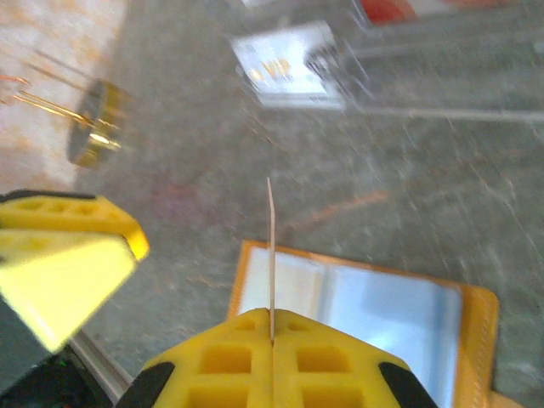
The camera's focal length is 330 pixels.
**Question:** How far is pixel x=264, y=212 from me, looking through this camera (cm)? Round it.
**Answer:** ~25 cm

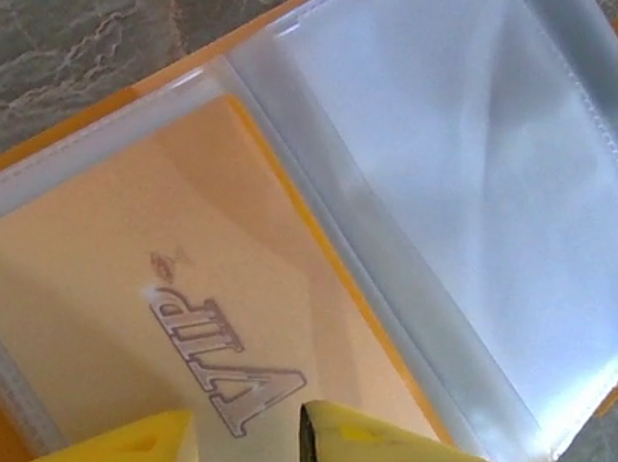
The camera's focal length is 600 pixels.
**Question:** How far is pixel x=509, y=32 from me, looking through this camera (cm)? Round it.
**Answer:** ~13 cm

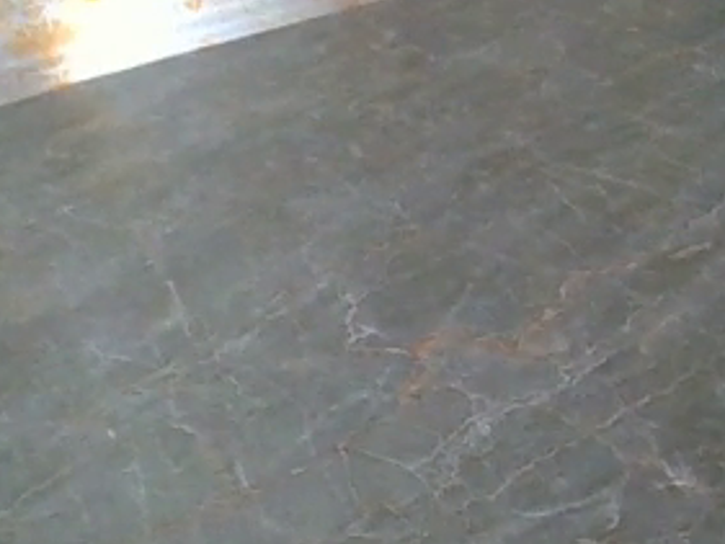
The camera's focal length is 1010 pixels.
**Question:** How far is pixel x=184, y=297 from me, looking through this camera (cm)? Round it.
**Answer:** ~32 cm

